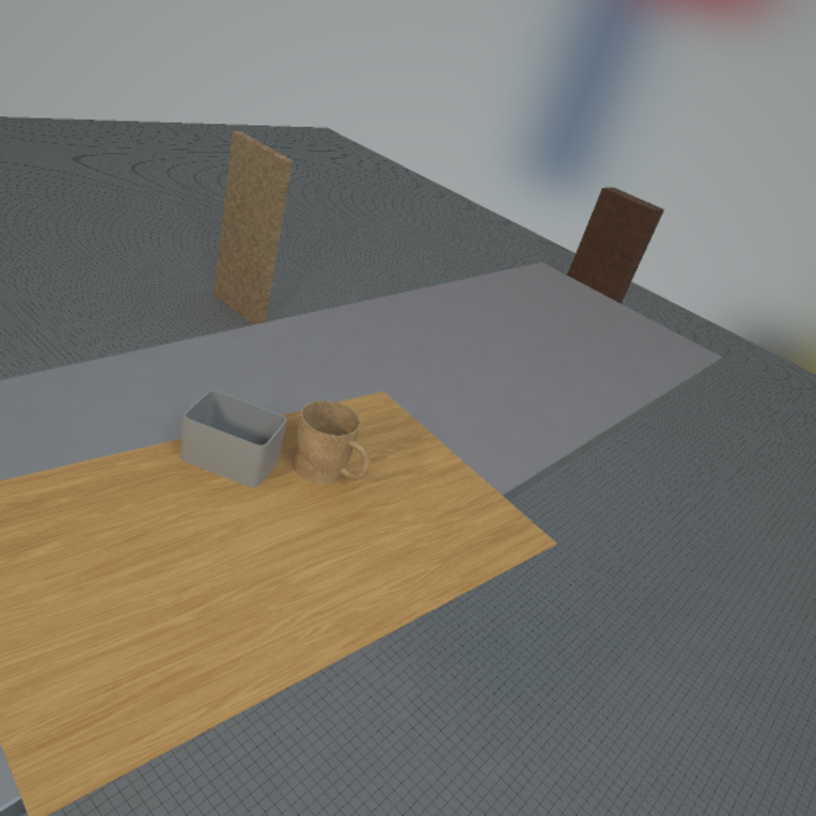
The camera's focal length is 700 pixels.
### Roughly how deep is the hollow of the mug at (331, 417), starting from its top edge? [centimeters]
9 cm

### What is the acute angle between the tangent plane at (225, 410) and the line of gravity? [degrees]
0°

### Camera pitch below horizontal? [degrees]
32°

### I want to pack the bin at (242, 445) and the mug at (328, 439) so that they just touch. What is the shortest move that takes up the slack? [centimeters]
2 cm

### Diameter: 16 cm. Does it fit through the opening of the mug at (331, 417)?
no

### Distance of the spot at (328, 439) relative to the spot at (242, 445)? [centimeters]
11 cm

